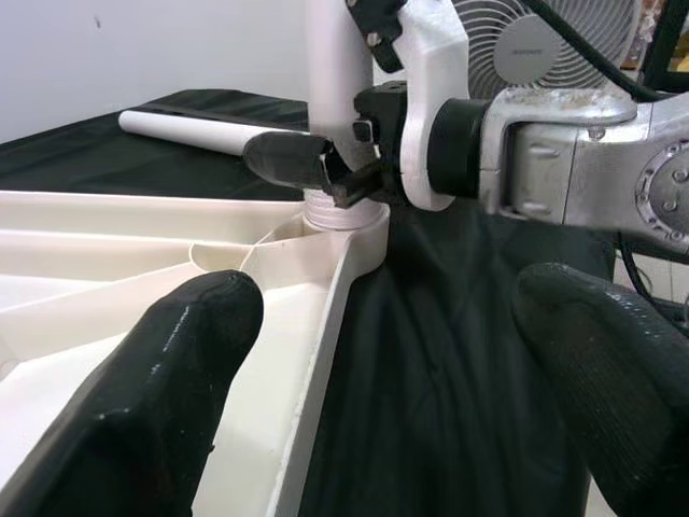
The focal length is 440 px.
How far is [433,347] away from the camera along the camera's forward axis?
0.217m

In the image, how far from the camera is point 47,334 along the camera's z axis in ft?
0.730

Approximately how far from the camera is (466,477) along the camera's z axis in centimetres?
16.4

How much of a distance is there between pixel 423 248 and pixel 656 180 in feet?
0.496

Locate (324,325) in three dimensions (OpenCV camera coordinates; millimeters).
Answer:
(-12, 28, 192)

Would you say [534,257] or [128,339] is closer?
[128,339]

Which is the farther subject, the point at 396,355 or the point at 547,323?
the point at 396,355

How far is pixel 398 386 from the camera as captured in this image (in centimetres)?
19.9

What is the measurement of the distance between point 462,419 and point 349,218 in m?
0.123

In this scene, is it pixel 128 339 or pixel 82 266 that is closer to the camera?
pixel 128 339

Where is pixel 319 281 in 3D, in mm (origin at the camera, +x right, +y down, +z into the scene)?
(-20, 12, 263)

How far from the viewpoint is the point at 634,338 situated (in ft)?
0.215

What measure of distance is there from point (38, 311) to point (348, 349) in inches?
6.44

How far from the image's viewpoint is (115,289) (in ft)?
0.779

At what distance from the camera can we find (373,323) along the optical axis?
233 millimetres

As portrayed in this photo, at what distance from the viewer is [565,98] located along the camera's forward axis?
168 mm

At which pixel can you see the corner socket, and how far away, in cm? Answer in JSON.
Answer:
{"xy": [369, 246], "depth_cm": 26.4}

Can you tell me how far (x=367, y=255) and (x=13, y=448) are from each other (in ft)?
0.621
